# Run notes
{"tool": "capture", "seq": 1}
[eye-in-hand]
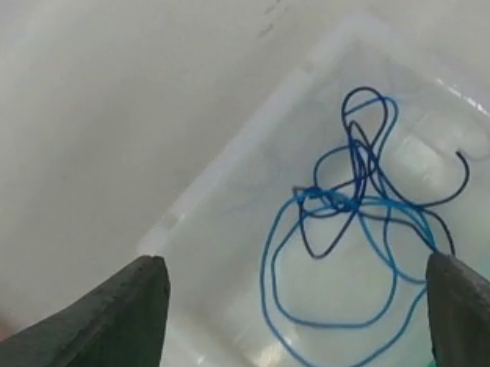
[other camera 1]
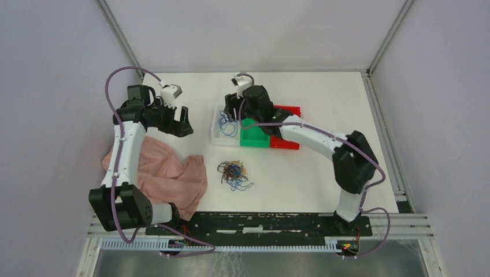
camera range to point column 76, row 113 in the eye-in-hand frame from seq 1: 0.407 m
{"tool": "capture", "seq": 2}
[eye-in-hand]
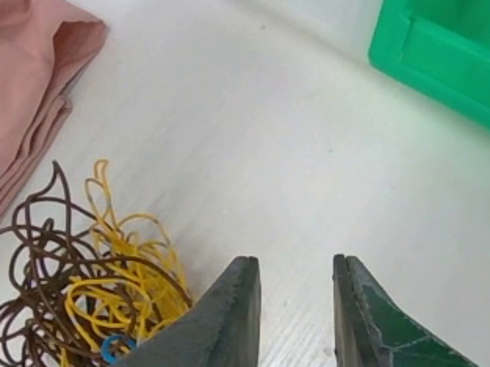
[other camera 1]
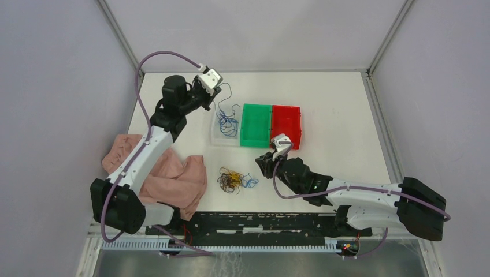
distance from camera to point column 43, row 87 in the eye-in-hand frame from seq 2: 0.361 m
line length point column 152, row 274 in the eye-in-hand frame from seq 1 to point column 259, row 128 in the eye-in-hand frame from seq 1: 0.161 m
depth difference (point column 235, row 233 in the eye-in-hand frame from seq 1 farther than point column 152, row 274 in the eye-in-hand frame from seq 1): 0.207 m
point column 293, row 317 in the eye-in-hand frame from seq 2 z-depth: 0.283 m
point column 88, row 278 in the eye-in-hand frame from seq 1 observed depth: 0.373 m
